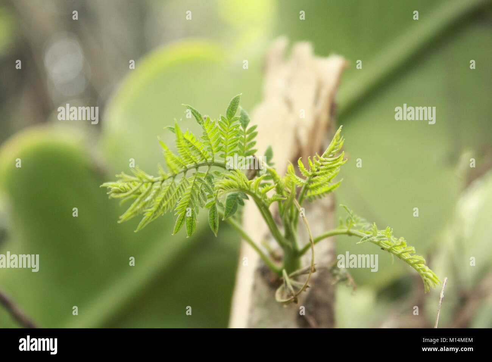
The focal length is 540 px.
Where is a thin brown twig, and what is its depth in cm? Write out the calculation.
Position in the image: (440, 301)
Opposite edges: (435, 327), (446, 276)
Size in the image = sqrt((446 - 435)**2 + (327 - 276)**2) = 52 px
Actual size ~ 2.3 cm
Distance = focal length * actual size / size in the image = 540 * 2.3 / 52 = 23.9 cm
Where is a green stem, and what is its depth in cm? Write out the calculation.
Position in the image: (331, 234)
Opposite edges: (299, 250), (366, 234)
Size in the image = sqrt((366 - 299)**2 + (250 - 234)**2) = 69 px
Actual size ~ 3.0 cm
Distance = focal length * actual size / size in the image = 540 * 3.0 / 69 = 23.5 cm
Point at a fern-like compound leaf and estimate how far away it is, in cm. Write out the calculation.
Position in the image: (195, 165)
Opposite edges: (119, 221), (255, 127)
Size in the image = sqrt((255 - 119)**2 + (221 - 127)**2) = 165 px
Actual size ~ 6.4 cm
Distance = focal length * actual size / size in the image = 540 * 6.4 / 165 = 20.9 cm
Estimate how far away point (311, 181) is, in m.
0.23
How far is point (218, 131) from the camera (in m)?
0.21
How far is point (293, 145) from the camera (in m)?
0.32
